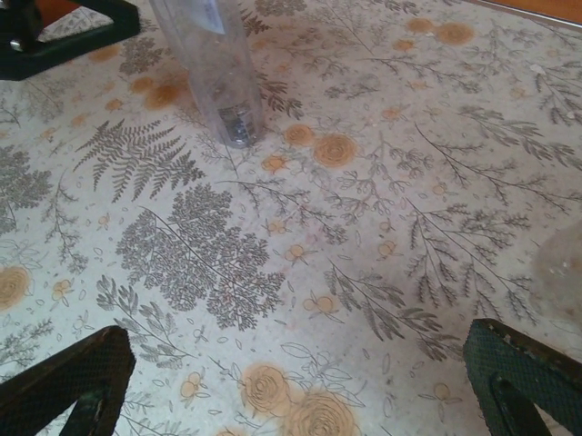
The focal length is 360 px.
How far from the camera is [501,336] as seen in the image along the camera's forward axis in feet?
0.261

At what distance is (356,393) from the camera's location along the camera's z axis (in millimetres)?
218

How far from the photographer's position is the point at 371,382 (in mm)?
220

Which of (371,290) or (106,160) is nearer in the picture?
(371,290)

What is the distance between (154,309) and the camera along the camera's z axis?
10.51 inches

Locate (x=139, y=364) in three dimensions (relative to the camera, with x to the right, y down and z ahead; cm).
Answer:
(-10.7, 10.1, 24.7)

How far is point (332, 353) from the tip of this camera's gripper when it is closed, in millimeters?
149

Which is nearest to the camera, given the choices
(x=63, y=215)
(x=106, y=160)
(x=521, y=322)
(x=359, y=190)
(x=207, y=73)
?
(x=521, y=322)

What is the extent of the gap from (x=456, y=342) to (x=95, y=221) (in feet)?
1.017

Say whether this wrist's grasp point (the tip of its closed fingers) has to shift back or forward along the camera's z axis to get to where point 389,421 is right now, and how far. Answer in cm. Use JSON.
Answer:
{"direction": "forward", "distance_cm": 11.2}

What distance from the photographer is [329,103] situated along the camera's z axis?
353 millimetres

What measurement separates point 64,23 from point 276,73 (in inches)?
14.79

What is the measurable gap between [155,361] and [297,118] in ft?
0.806

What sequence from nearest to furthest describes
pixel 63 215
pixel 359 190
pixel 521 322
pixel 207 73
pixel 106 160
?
pixel 521 322, pixel 207 73, pixel 359 190, pixel 63 215, pixel 106 160

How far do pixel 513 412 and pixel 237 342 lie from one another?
0.629 ft

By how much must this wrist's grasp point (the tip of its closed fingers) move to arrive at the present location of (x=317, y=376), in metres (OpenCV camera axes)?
(0.014, 0.067, 0.130)

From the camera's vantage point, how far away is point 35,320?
277 mm

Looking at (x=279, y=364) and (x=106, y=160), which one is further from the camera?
(x=106, y=160)

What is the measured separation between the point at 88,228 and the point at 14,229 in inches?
3.12

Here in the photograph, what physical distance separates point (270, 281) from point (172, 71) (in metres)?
0.301

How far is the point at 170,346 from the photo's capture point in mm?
250

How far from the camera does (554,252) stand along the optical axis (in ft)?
0.801

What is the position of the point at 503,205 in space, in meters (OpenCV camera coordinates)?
(0.161, -0.012, 0.268)

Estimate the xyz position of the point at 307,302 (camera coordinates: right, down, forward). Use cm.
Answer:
(1.1, 5.8, 25.2)

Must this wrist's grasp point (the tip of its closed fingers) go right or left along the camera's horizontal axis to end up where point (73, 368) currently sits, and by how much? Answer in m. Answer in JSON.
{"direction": "left", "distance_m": 0.047}

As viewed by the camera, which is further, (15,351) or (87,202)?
(87,202)

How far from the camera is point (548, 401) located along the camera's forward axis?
6.6cm
